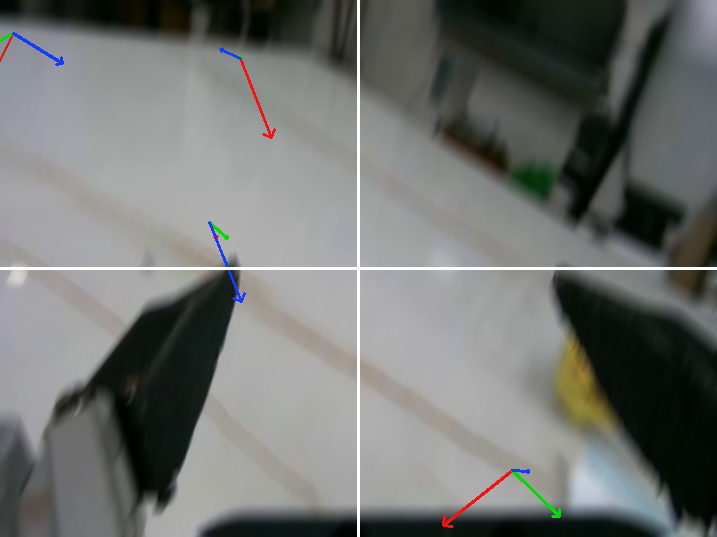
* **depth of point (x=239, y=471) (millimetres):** 164
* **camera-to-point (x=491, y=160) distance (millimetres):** 1917
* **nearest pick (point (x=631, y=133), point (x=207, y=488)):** point (x=207, y=488)
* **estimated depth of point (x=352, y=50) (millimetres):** 2487
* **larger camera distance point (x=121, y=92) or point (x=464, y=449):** point (x=121, y=92)
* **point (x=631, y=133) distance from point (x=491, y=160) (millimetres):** 1251
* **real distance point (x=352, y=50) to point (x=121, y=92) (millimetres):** 2326
